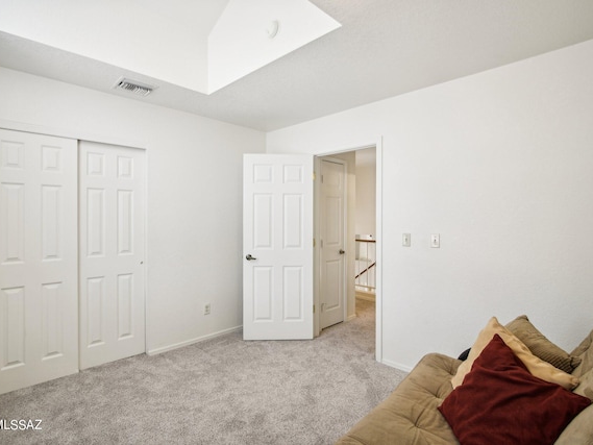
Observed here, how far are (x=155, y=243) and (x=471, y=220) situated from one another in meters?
2.83

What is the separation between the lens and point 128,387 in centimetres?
248

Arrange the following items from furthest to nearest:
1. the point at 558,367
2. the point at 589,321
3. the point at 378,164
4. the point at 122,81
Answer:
1. the point at 378,164
2. the point at 122,81
3. the point at 589,321
4. the point at 558,367

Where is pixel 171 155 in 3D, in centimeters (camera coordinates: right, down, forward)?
(-130, -69, 325)

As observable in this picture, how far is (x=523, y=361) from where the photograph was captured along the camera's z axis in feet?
4.62

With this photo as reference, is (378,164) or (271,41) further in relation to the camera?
(378,164)

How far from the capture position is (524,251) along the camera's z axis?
2267 mm

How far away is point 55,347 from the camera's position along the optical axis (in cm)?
258

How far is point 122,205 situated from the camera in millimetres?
2972

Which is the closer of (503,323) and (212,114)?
(503,323)

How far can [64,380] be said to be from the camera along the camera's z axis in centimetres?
254

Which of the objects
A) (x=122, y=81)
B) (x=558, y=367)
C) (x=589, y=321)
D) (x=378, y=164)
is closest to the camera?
(x=558, y=367)

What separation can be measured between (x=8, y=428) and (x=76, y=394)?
428mm

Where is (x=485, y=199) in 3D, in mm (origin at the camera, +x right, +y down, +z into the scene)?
(1399, -172, 2432)

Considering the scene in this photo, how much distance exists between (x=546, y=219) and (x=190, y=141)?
10.4 ft

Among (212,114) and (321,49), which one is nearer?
(321,49)

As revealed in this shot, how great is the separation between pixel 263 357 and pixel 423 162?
7.58 ft

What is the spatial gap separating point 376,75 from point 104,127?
2388 millimetres

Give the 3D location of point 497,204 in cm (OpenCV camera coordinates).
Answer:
(145, -13, 238)

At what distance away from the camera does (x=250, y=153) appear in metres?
3.87

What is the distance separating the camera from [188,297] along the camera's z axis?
3386 mm

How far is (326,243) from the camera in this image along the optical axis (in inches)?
157

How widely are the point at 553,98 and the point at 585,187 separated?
23.9 inches
